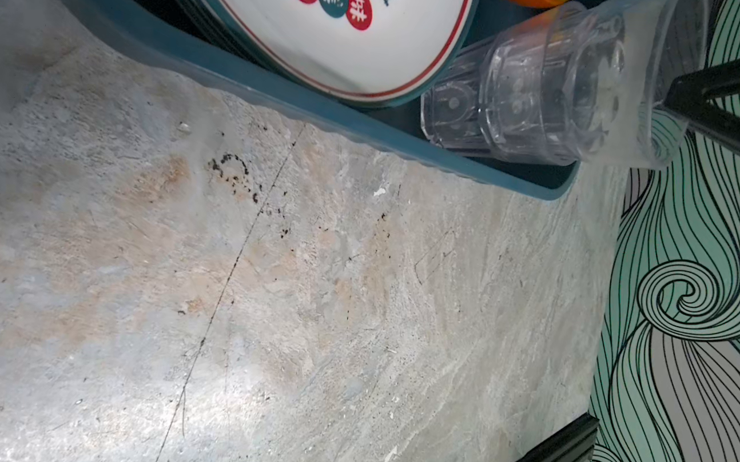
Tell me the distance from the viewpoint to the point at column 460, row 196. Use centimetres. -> 34.0 centimetres
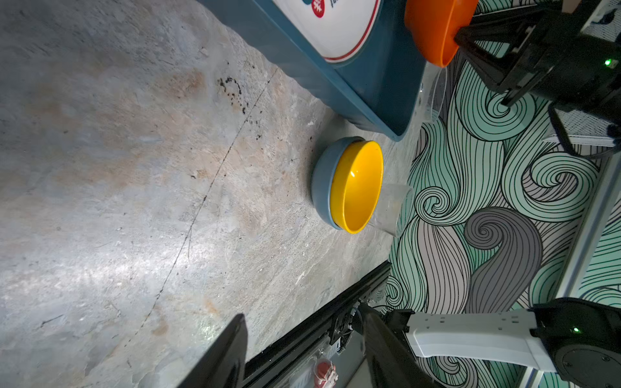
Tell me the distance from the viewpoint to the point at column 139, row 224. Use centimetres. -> 14.8 centimetres
